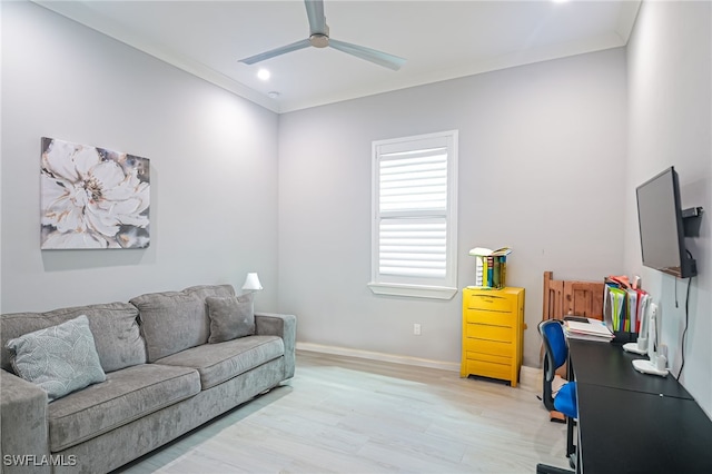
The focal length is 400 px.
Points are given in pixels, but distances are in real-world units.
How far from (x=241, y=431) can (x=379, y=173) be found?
2.95 metres

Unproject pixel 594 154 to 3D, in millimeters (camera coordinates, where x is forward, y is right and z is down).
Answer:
(3590, 2143, -744)

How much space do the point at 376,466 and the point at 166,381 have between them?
145cm

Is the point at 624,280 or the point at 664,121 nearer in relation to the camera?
the point at 664,121

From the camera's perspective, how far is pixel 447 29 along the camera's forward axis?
3.37 metres

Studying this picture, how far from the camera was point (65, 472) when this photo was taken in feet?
6.65

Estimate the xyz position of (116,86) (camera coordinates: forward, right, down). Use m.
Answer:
(3.35, -2.01, -1.26)

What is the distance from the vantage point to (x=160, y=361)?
3.09 m

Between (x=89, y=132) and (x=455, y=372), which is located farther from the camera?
(x=455, y=372)

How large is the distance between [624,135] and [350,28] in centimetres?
253

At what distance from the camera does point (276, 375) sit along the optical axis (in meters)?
3.57

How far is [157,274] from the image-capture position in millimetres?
3689

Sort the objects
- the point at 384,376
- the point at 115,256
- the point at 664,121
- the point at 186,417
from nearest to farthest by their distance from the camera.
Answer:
the point at 664,121, the point at 186,417, the point at 115,256, the point at 384,376

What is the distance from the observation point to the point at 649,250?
215cm

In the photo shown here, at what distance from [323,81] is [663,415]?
13.5ft

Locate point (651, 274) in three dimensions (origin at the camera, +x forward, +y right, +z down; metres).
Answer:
(2.49, 1.84, 0.23)

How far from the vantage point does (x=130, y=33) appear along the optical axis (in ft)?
11.1

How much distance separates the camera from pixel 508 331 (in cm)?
365

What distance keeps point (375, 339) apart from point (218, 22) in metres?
3.51

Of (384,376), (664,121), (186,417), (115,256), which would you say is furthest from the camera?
(384,376)

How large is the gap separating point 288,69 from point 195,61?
918mm

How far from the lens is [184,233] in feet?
13.0
